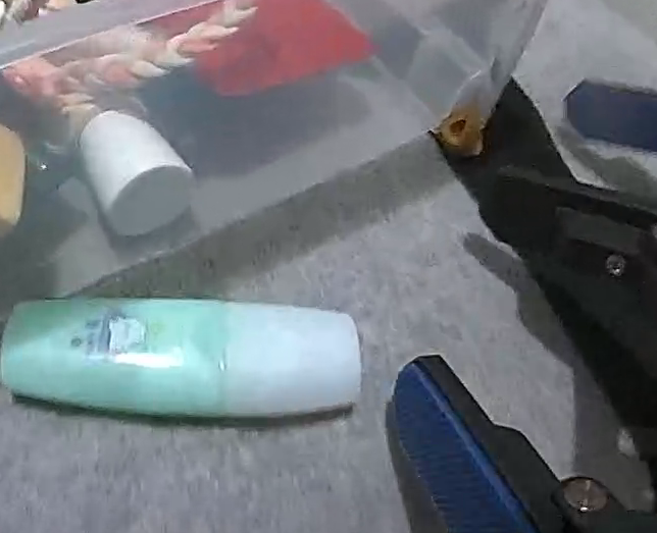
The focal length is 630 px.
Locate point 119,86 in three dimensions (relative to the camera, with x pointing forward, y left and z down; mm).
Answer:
(86, 30, -27)

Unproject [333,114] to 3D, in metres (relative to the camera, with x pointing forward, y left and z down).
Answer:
(0.134, -0.002, -0.033)

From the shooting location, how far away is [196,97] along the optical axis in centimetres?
10.0

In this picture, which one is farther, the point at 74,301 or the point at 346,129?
the point at 346,129

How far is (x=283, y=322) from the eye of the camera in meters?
0.124

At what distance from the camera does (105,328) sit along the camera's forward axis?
4.41 inches

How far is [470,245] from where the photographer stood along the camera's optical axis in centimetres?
16.3

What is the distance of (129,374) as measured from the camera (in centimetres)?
11.3

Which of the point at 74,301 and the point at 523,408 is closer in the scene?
the point at 74,301

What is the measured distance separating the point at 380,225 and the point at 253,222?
0.033 meters

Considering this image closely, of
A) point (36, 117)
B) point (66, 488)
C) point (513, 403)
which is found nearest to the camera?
point (36, 117)

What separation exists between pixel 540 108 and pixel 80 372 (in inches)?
6.43

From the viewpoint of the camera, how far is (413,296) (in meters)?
0.151

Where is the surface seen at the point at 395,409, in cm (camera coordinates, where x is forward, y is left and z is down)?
(12.5, -1.4, 2.9)

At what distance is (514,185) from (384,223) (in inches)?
1.42

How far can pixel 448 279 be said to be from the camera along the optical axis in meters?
0.156

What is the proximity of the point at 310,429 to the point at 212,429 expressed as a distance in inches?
0.79

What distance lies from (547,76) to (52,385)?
18.6 centimetres

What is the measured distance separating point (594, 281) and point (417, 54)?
0.269ft

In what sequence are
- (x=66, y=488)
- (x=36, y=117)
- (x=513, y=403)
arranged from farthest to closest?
(x=513, y=403)
(x=66, y=488)
(x=36, y=117)

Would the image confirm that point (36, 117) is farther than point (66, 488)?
No

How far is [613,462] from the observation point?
13.8 centimetres

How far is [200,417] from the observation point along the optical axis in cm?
12.3
